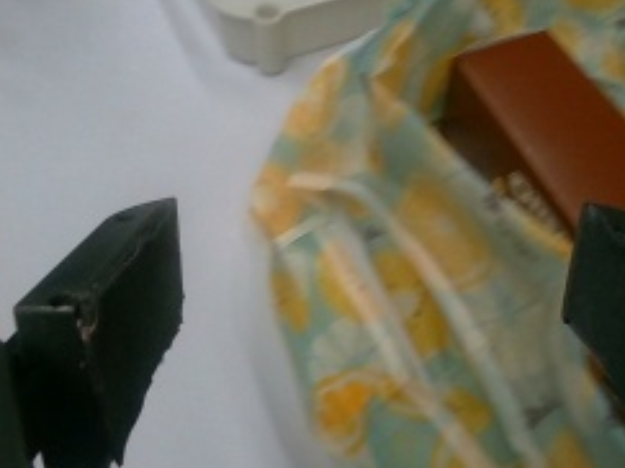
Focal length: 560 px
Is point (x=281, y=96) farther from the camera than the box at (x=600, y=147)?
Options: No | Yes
Yes
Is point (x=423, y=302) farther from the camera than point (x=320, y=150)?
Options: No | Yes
No
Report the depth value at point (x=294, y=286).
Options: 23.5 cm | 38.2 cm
23.5 cm
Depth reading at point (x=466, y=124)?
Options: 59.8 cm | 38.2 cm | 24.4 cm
24.4 cm
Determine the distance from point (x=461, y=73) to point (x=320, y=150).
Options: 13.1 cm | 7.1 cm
7.1 cm
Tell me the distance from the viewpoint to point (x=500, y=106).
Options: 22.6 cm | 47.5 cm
22.6 cm
